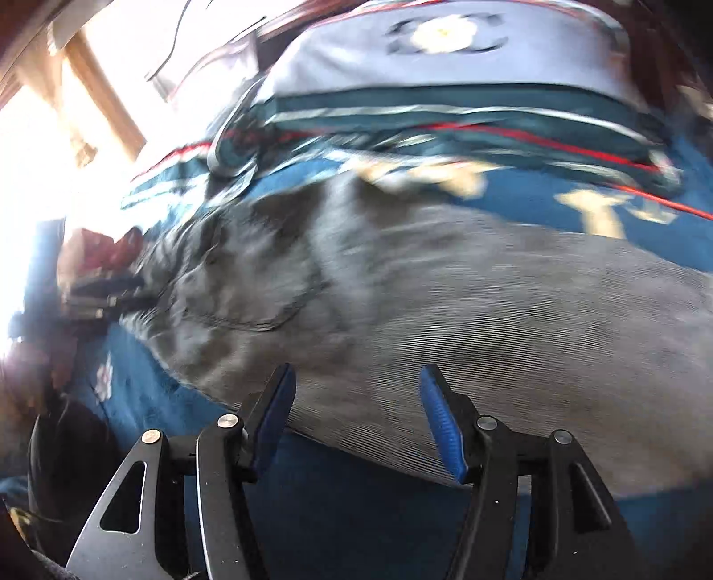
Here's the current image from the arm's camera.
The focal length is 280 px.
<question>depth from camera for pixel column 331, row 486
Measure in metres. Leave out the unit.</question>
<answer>0.13</answer>
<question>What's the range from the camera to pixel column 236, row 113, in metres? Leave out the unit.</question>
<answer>0.38</answer>
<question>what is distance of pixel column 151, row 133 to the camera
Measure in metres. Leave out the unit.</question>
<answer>1.25</answer>
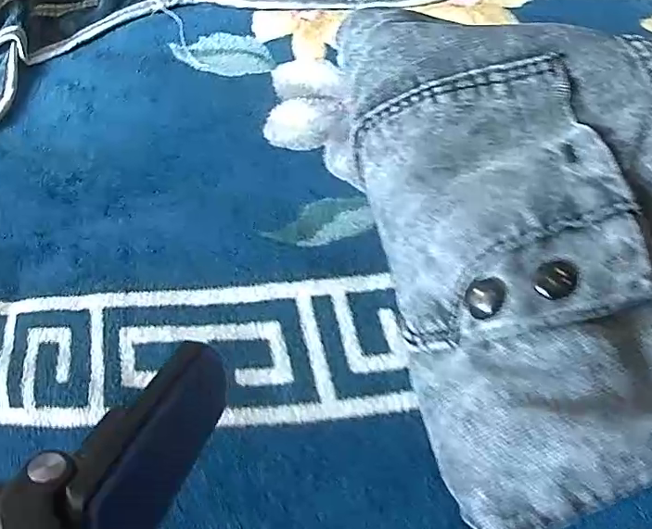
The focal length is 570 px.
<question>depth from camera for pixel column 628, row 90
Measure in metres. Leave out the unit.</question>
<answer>0.20</answer>
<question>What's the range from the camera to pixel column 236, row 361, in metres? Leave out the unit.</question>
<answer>0.23</answer>
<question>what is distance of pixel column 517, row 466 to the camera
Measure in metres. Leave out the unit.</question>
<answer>0.15</answer>
